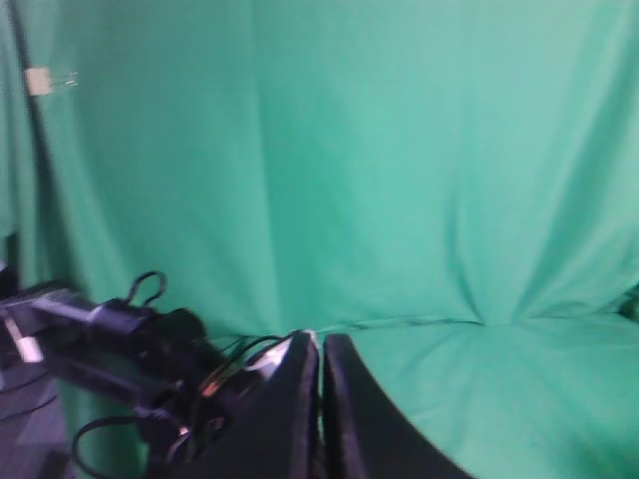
<question>Looking at this photo, what's the depth of the spot at (398, 393) (m)?</question>
<answer>0.775 m</answer>
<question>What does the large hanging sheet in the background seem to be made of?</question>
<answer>Fabric</answer>
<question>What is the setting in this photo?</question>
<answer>It is an area draped with green sheeting, with dark robotic equipment in the foreground.</answer>
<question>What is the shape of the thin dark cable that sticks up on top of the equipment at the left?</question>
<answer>A curved loop</answer>
